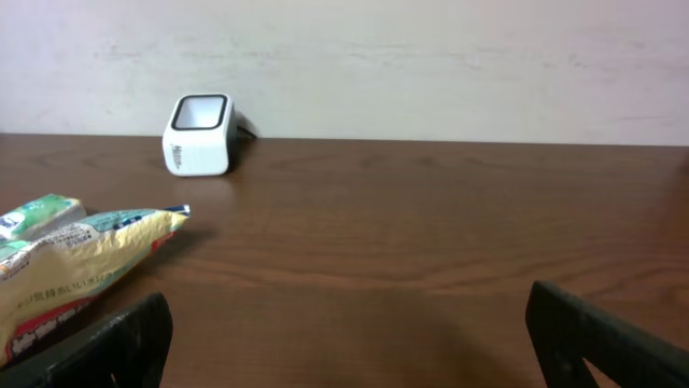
From the fingertips, the distance to the package located at <58, 269> comes to 10 inches.
